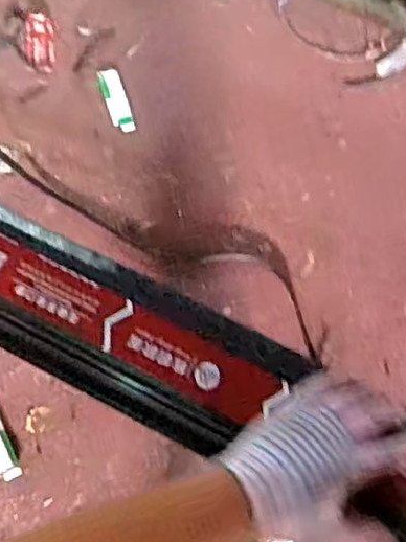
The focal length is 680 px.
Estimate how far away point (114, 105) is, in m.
1.800
